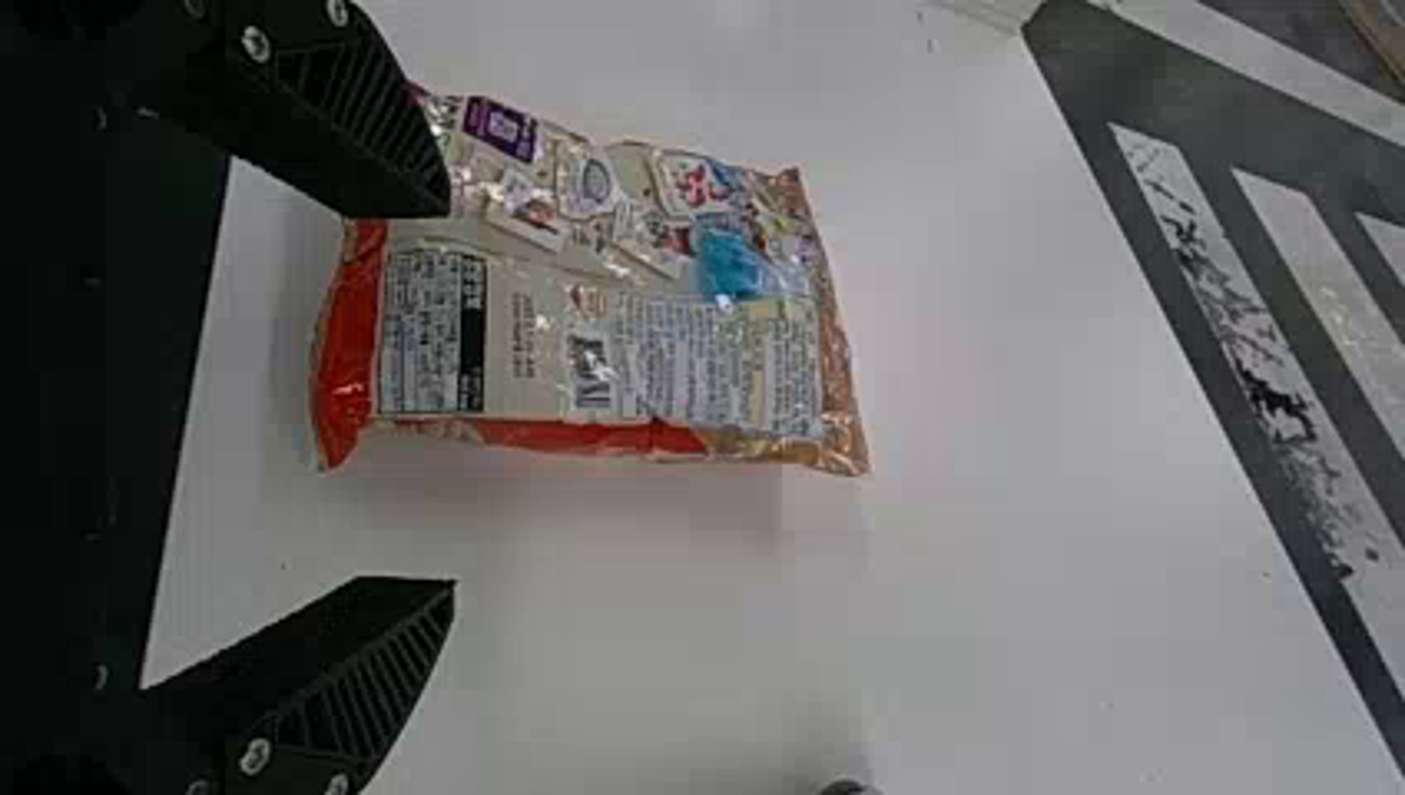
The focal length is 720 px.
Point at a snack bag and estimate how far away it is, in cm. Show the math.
Position in the image: (598, 319)
Edge pixels: (337, 279), (834, 285)
Apparent size = √((834 − 337)² + (285 − 279)²) = 497 px
Physical size ≈ 20.1 cm
Distance = focal length × physical size / apparent size = 720 × 20.1 / 497 = 29.1 cm
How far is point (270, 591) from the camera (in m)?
0.225
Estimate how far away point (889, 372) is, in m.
0.389
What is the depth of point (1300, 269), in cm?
269.6
